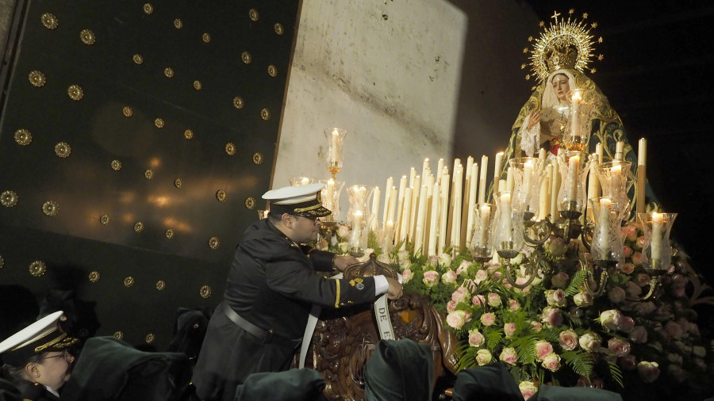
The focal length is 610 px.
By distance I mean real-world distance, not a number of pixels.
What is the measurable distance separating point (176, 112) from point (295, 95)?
1227 mm

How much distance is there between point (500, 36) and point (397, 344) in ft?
24.2

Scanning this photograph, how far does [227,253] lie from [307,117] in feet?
4.83

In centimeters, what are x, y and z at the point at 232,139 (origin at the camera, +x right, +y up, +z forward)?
(-98, 48, 478)

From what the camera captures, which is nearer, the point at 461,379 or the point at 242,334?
the point at 461,379

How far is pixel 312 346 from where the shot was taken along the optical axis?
278 centimetres

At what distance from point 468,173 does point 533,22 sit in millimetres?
5762

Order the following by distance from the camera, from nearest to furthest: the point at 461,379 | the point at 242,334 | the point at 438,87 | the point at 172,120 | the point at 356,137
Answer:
the point at 461,379 → the point at 242,334 → the point at 172,120 → the point at 356,137 → the point at 438,87

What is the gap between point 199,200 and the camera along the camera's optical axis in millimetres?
4547

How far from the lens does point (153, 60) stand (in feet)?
14.1

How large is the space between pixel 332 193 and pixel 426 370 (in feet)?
7.40

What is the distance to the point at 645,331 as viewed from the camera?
272 cm

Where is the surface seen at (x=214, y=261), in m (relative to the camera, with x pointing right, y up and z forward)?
(-1.08, -0.47, 4.61)

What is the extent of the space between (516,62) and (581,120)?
6.16 m

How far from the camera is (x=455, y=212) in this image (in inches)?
152

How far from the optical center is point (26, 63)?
11.9ft

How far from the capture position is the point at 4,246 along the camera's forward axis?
3484 mm

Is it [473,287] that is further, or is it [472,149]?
[472,149]

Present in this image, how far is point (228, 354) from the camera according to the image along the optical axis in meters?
2.96

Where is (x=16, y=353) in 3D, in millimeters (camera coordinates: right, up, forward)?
(-1508, -676, 2688)

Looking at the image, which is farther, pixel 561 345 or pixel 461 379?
pixel 561 345

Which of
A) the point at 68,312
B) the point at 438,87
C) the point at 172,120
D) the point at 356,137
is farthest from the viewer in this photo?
the point at 438,87

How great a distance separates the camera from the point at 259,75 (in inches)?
196
